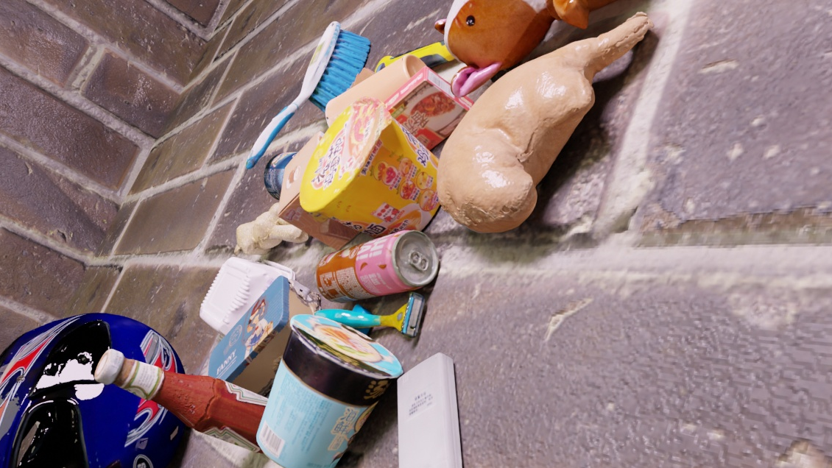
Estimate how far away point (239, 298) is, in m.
0.931
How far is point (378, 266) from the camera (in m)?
0.662
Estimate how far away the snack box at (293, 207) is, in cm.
83.1
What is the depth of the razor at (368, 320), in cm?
66.7
